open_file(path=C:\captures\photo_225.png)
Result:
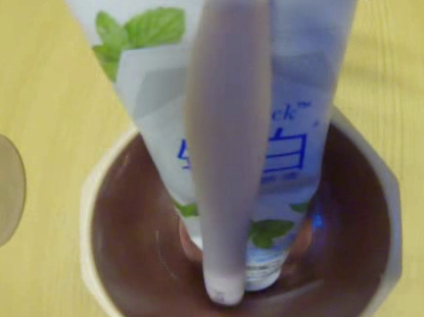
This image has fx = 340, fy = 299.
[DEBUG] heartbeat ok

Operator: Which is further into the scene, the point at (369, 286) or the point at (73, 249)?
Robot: The point at (73, 249).
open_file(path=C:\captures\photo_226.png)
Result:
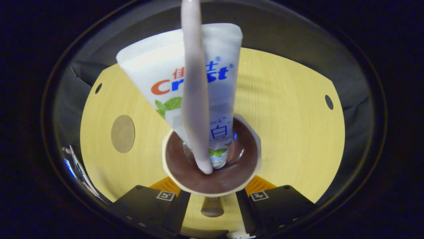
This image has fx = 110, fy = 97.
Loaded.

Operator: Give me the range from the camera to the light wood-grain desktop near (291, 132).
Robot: 17.1 cm.
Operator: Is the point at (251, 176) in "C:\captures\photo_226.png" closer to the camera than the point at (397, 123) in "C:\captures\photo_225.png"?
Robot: Yes.
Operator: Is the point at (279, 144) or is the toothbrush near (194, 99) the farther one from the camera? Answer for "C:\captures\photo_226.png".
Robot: The point at (279, 144).
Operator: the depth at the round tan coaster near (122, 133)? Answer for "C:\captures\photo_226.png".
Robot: 17.7 cm.
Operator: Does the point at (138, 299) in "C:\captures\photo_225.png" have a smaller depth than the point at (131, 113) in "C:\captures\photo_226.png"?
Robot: Yes.
